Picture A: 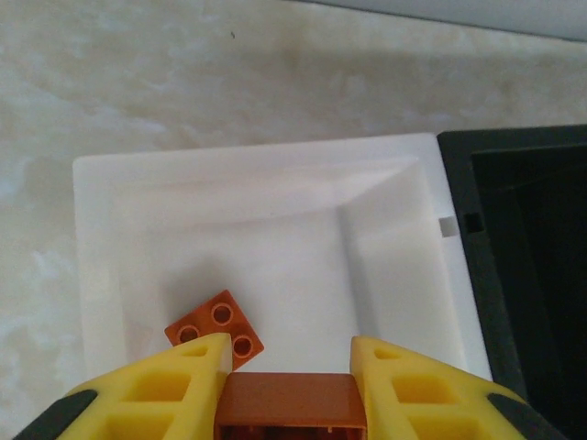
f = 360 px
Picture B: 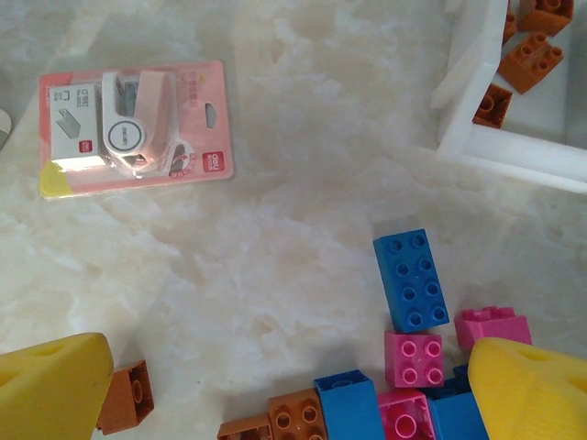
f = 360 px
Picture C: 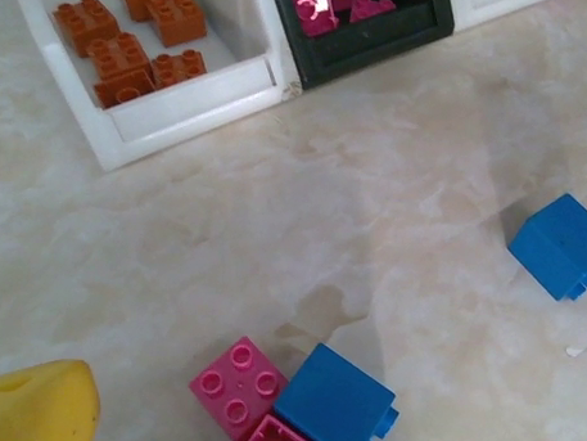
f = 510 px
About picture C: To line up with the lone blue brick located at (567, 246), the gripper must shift right.
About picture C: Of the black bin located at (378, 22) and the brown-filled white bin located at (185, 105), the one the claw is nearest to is the brown-filled white bin.
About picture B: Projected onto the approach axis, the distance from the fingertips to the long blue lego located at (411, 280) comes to 0.126 m.
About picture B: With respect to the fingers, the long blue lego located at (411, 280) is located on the right.
